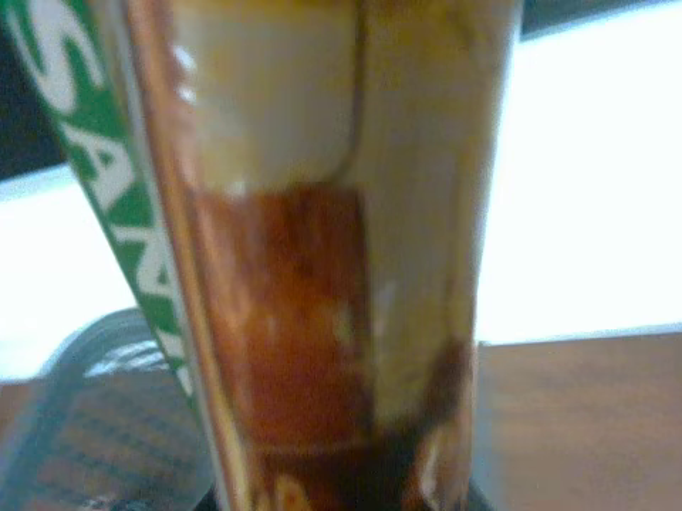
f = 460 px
[request] How far into the scene is the surface at x=642, y=156, counting from the camera? Round it. Don't use digits.
[reply] forty centimetres
[request] I need to know which is nearer the camera, the surface at x=546, y=470 or the surface at x=641, y=440.
[reply] the surface at x=546, y=470
[request] Estimate depth: the surface at x=563, y=393. Round it. Don't use digits.
[reply] fifty-six centimetres
